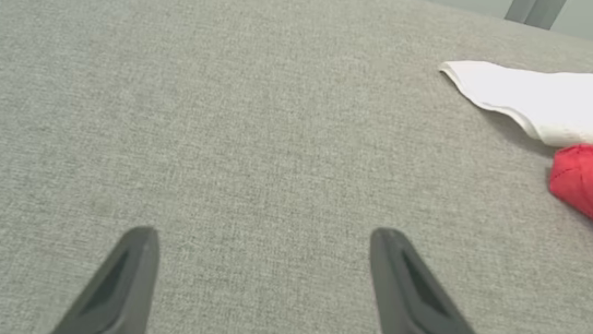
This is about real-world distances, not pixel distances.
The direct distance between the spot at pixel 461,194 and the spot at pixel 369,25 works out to 16.9 centimetres.
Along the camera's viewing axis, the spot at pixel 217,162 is 22.9 centimetres out.
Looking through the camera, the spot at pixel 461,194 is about 24.6 centimetres away.
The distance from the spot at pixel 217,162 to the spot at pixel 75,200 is 6.1 centimetres.
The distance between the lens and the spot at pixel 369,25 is 37.4 centimetres.
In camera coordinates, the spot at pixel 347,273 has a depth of 20.0 centimetres.
